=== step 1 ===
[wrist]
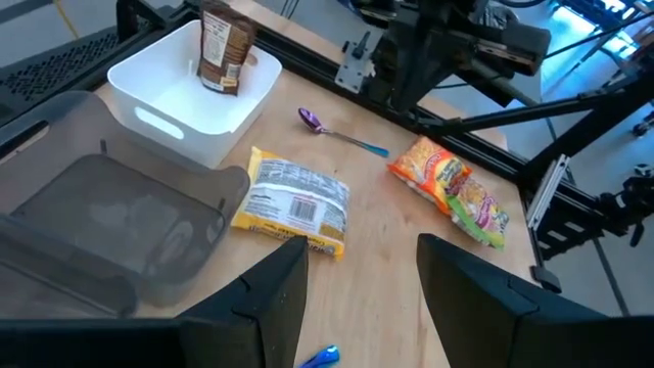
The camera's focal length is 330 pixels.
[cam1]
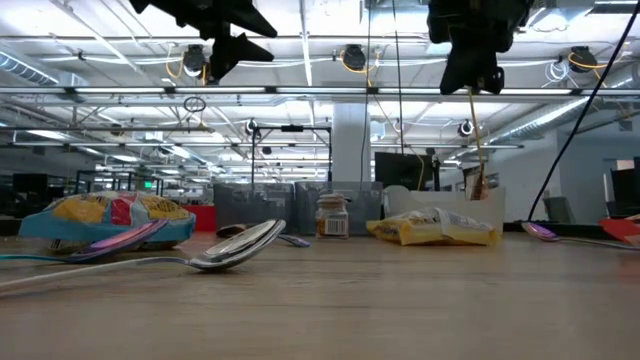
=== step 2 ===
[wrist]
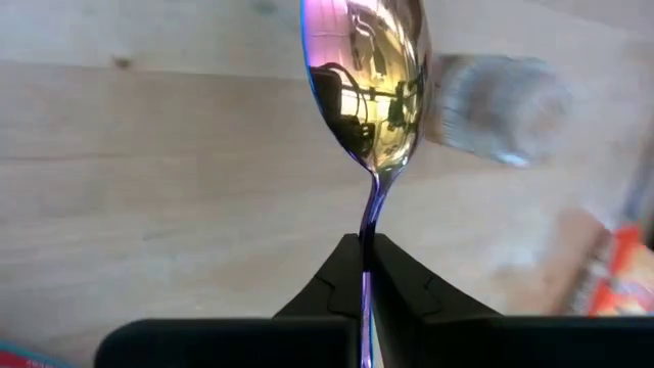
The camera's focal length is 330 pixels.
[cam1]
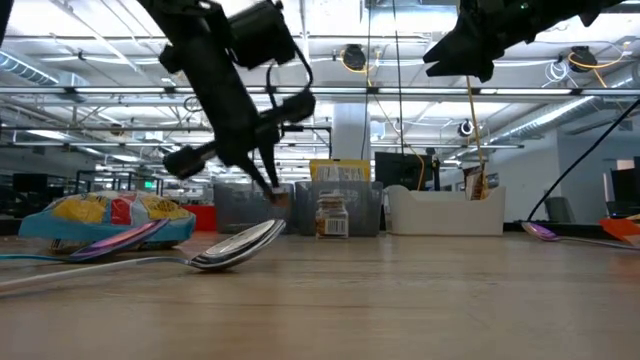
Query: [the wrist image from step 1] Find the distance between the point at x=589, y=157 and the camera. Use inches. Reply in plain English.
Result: The point at x=589, y=157 has a depth from the camera of 119.6 inches.
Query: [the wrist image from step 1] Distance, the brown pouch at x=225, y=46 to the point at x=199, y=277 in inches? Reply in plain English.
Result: The estimated distance from the point at x=199, y=277 to the brown pouch at x=225, y=46 is 12.0 inches.
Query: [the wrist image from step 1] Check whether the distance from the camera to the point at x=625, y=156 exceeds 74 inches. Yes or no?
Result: Yes
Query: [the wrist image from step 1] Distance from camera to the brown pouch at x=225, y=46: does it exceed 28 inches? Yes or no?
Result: No
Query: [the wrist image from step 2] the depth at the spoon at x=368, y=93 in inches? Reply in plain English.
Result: The photo places the spoon at x=368, y=93 at a depth of 3.7 inches.
